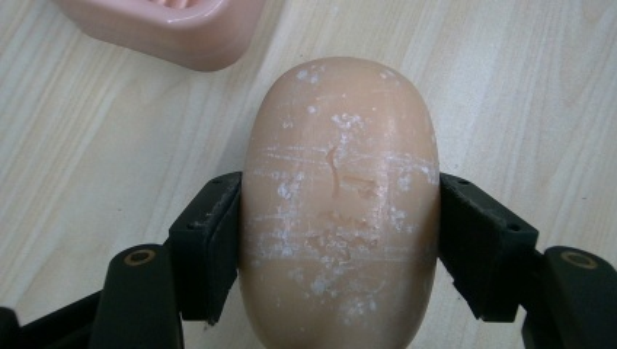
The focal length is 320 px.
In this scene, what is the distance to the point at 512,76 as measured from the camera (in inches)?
5.82

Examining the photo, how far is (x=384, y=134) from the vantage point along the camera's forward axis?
0.079 meters

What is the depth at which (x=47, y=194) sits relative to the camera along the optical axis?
0.136 metres

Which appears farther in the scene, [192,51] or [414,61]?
[414,61]

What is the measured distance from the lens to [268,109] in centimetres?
8.7

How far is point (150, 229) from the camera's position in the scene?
13.6 centimetres

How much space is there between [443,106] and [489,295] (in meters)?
0.098

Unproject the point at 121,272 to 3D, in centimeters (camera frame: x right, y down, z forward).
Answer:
(-3.6, 1.9, 6.1)

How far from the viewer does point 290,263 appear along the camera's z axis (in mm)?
74

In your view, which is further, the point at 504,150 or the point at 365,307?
the point at 504,150

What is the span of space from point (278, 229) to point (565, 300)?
0.057 meters

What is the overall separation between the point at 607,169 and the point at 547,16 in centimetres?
7.8

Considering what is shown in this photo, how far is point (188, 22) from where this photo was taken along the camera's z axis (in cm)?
11.1

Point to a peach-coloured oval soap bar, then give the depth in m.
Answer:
[339, 202], 0.074 m

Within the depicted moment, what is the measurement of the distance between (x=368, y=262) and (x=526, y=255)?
3.3 cm

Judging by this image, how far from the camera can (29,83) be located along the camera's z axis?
0.141m

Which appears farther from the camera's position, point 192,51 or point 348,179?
point 192,51

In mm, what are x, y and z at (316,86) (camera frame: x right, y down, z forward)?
(2, -23, 83)
